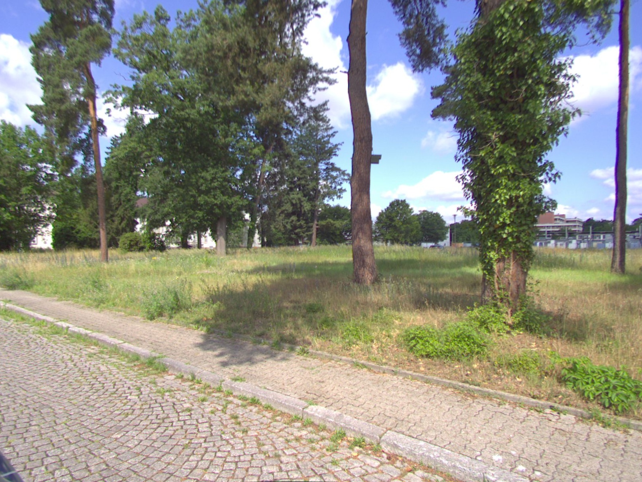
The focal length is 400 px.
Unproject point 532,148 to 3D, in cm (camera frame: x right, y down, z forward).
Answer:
(276, -118, 545)

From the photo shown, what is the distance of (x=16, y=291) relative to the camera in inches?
503

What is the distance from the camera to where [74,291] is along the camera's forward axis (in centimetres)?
1078

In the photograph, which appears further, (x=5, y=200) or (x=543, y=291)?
(x=5, y=200)

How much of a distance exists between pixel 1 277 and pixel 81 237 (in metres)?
60.8

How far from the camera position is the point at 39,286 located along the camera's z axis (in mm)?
12871

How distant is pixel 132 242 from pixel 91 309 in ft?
179

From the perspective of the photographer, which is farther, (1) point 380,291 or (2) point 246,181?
(2) point 246,181

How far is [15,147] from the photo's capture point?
4853 cm

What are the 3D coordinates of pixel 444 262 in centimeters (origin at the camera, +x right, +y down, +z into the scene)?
(721, 125, 2405)

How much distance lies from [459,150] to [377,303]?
3.53m

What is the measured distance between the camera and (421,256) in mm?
25910

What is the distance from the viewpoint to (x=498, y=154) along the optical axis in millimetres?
5389

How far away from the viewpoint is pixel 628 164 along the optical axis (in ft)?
54.1

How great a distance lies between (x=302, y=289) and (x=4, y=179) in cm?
5414

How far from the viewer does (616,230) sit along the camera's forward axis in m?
16.7

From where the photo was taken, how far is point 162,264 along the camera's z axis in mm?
24215

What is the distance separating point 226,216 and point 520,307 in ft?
124

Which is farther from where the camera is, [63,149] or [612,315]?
[63,149]

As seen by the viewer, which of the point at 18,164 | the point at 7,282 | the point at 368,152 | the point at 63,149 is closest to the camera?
the point at 368,152

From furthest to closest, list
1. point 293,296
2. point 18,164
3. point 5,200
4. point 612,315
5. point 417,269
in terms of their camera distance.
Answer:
point 18,164 > point 5,200 > point 417,269 > point 293,296 > point 612,315

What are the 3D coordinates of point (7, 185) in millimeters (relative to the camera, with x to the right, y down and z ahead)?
(-38150, -6554, 46144)

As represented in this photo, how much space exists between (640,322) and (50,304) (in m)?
11.9
